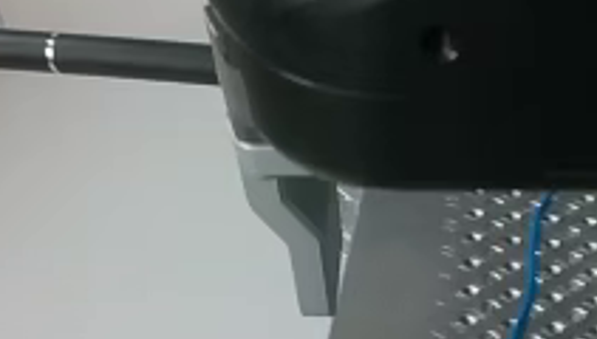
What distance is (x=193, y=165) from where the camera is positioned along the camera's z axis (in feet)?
5.46

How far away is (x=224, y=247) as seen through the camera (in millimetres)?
1456

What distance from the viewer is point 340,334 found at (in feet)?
1.27

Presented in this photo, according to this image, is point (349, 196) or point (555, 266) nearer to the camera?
point (555, 266)

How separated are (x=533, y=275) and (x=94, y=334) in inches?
40.14

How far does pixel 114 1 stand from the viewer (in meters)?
1.91

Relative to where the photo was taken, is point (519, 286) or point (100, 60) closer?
point (519, 286)

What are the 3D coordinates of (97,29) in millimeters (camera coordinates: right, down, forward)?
(-421, -294, 1966)

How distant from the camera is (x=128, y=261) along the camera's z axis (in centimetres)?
145.3

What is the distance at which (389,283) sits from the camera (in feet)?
1.35

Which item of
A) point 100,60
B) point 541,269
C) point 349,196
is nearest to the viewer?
point 541,269

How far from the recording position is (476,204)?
455 mm

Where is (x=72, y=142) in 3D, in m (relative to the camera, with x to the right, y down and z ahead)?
(-0.430, -0.048, 1.757)

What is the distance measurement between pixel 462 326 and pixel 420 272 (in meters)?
0.04

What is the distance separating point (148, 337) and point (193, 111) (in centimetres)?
63.1

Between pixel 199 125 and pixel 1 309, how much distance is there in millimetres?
552

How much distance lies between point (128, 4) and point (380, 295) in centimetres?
160.3

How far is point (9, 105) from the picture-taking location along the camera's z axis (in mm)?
1880

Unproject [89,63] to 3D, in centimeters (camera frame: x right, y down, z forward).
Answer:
(-15.2, -7.7, 67.8)

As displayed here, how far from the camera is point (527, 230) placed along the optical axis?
43.6 centimetres

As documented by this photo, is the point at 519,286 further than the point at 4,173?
No

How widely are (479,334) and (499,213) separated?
0.297 ft

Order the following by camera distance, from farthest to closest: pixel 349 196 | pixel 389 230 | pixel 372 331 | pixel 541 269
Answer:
pixel 349 196 → pixel 389 230 → pixel 541 269 → pixel 372 331
